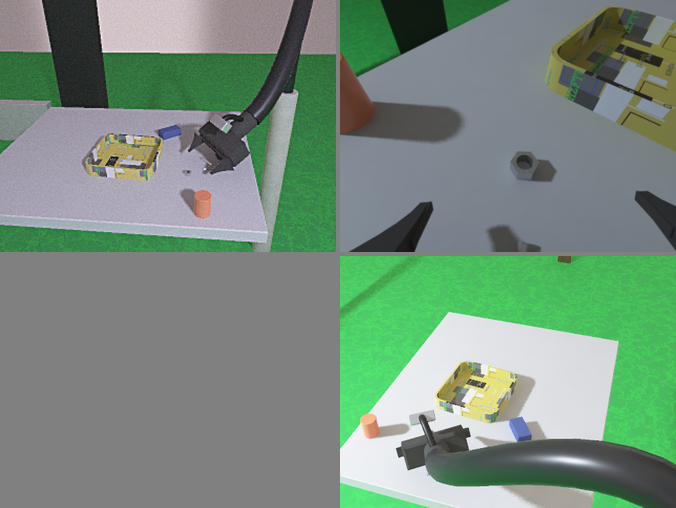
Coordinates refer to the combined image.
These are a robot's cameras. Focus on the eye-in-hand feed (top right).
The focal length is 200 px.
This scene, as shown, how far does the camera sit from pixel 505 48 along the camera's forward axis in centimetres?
23.8

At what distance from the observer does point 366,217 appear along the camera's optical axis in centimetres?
11.2

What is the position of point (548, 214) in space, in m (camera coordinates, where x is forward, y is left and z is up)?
(0.118, -0.023, -0.051)

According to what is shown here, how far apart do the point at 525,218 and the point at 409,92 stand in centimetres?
14.2

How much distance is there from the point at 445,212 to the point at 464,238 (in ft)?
0.06

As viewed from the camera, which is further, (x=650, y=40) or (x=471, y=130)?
(x=650, y=40)

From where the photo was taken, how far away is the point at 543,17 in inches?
11.89

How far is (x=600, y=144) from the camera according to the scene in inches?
6.02

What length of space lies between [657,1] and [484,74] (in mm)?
393

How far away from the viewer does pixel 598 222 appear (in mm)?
117

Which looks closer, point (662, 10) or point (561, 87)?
point (561, 87)

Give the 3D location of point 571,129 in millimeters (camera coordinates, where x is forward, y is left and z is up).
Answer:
(162, -50, -3)

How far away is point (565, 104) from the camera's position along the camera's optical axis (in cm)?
18.1

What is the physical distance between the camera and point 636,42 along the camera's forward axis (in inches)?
10.22

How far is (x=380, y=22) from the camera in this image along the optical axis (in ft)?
6.83

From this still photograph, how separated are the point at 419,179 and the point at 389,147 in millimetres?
36

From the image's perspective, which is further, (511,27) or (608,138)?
(511,27)

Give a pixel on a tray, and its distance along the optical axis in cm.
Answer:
(624, 61), 22.7 cm

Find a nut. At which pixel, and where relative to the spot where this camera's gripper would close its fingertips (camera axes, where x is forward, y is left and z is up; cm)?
[525,158], offset (4.1, 0.0, 1.3)
